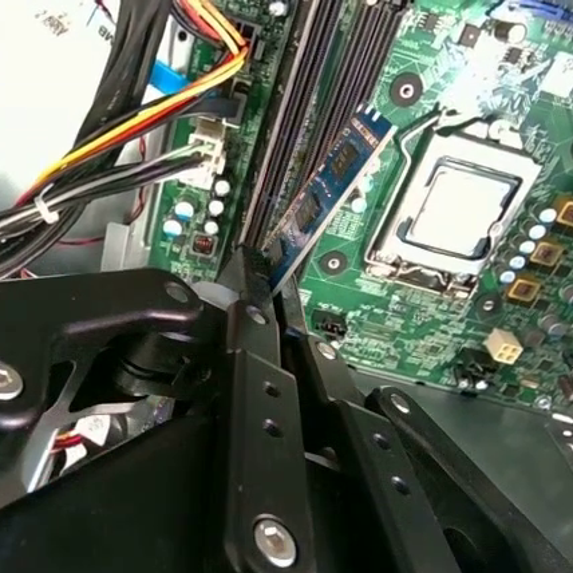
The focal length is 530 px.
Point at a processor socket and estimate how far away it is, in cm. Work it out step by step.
Location: (462, 194)
Opposite edges: (415, 284), (487, 139)
Apparent size = √((487 − 415)² + (284 − 139)²) = 162 px
Physical size ≈ 6.6 cm
Depth = focal length × physical size ÷ apparent size = 530 × 6.6 ÷ 162 = 21.6 cm
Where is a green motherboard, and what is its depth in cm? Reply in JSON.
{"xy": [538, 94], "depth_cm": 19.3}
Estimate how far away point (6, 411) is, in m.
0.070
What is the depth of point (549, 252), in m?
0.219
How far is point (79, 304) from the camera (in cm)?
9.6
